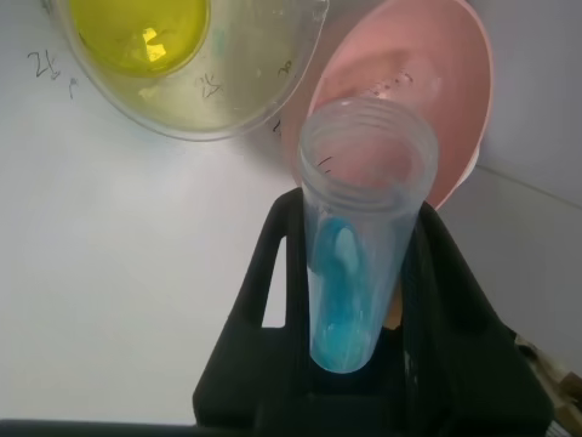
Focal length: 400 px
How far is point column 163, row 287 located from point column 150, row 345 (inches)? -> 2.1 in
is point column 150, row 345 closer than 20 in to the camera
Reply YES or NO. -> YES
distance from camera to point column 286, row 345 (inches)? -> 3.1 in
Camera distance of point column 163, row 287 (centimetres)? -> 28.4 cm
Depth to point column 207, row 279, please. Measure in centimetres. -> 30.1 cm
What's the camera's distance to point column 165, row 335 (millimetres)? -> 305 mm
